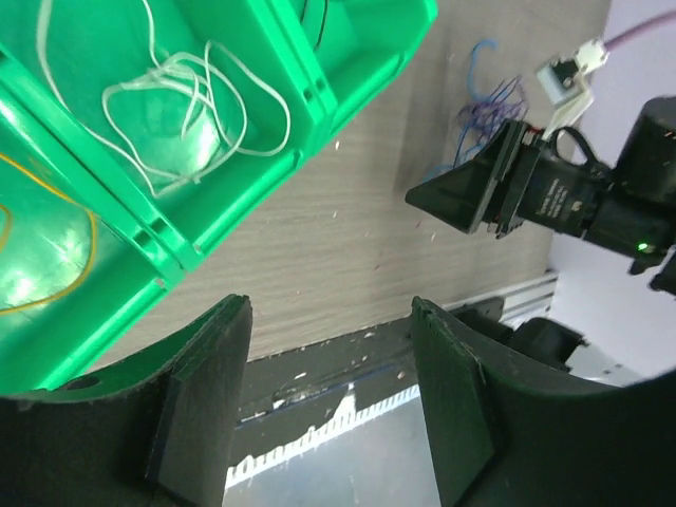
Along the gripper's pointing direction, the green divided tray at (53,340) lies ahead of the fingertips by 3.2cm.
The side of the gripper that the green divided tray at (53,340) is on is the left.
